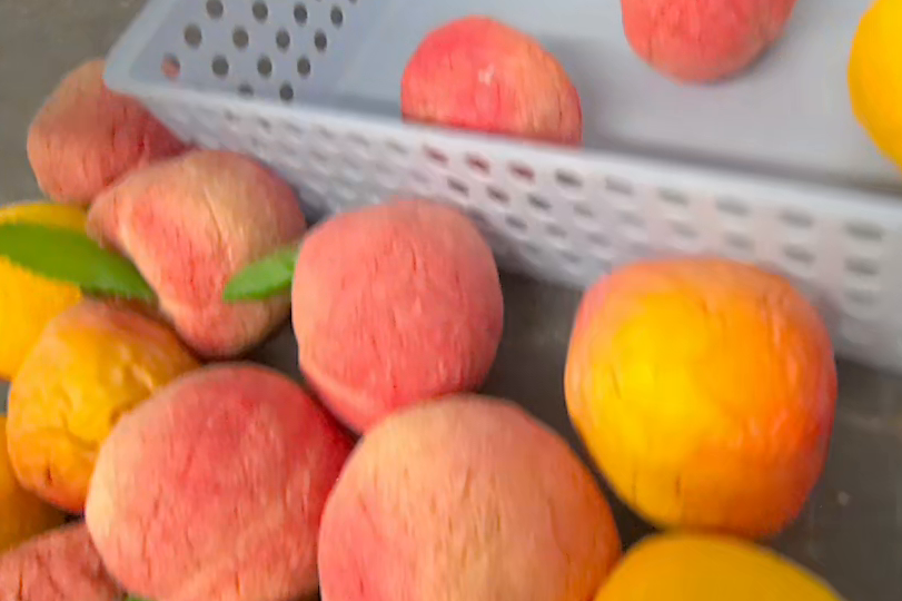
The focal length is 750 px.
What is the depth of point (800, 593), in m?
0.145
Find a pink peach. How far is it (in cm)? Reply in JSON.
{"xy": [394, 272], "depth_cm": 20.6}
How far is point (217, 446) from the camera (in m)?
0.193
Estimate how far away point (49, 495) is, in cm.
24.1
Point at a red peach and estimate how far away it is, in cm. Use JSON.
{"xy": [468, 545], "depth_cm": 15.9}
